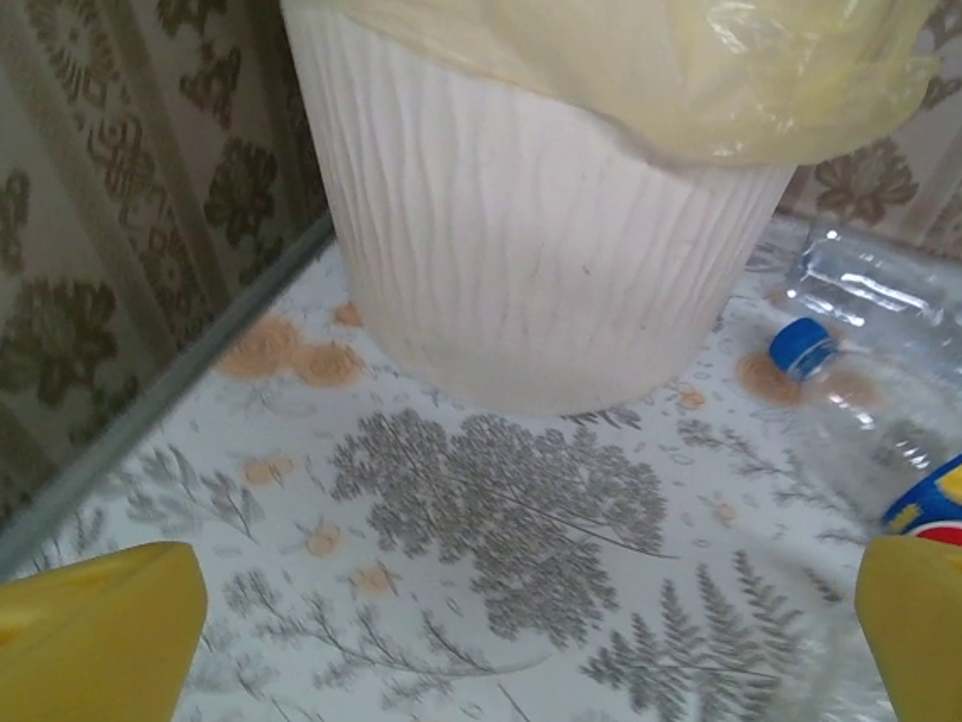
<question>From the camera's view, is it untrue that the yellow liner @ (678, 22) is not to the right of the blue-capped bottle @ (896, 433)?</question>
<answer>no</answer>
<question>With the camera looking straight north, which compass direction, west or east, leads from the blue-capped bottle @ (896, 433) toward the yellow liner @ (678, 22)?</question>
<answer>west</answer>
